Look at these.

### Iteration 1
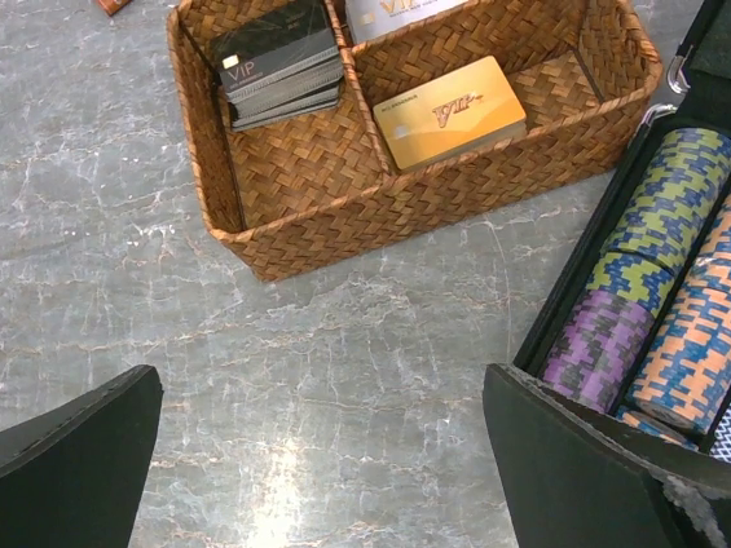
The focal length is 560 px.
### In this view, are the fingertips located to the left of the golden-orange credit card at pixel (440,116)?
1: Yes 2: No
1


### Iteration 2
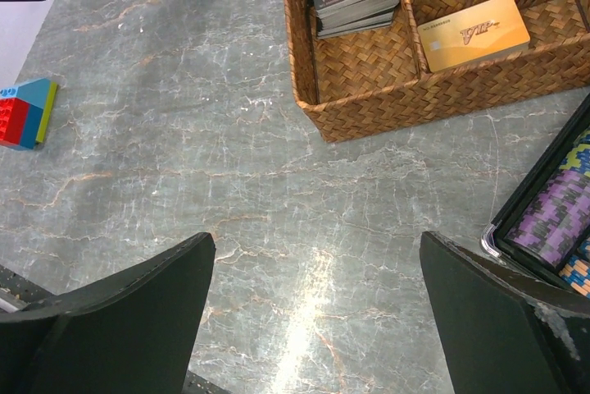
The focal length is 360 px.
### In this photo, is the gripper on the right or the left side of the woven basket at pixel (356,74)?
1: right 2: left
2

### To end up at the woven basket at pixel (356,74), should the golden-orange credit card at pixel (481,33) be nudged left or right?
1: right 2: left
2


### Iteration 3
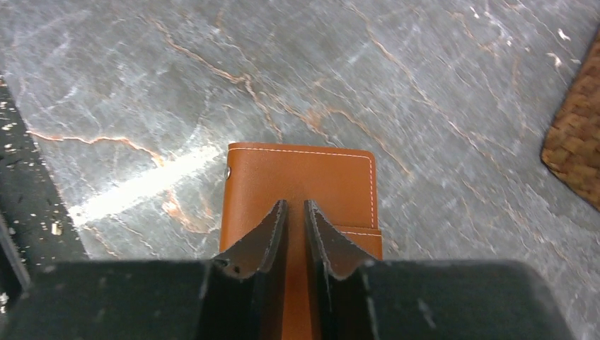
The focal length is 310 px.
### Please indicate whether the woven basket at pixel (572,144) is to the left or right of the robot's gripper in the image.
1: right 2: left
1

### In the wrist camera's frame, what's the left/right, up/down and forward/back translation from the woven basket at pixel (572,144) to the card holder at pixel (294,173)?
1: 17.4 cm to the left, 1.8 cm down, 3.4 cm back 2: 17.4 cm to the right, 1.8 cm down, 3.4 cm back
1

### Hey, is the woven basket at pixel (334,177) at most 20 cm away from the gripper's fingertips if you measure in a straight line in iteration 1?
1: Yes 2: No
2

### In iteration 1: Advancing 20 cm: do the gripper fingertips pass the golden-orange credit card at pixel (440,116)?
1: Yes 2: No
2

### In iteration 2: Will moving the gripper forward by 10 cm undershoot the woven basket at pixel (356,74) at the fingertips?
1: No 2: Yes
2

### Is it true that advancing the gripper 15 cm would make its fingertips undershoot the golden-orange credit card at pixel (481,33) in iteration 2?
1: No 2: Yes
2

